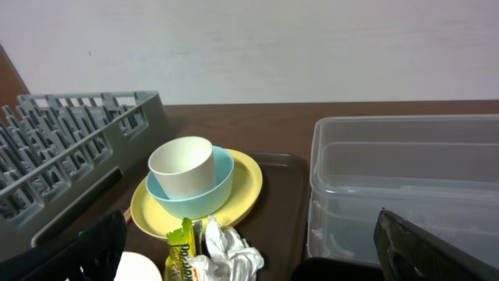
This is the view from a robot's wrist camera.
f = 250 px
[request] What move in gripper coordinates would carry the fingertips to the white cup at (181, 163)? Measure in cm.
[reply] left 8.5, down 9.0 and forward 20.7
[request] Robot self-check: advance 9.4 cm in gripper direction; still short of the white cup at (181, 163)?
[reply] Yes
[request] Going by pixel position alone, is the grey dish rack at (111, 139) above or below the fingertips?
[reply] Above
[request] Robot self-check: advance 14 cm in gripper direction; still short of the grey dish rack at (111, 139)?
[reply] Yes
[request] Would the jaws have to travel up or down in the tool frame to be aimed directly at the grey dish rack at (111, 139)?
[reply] down
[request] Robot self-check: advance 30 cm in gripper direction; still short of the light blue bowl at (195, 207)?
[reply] No
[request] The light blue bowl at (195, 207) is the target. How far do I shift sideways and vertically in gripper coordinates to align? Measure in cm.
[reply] left 6.3 and down 12.9
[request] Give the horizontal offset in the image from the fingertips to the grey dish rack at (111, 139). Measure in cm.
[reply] left 21.5
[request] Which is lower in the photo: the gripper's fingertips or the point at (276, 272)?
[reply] The point at (276, 272)
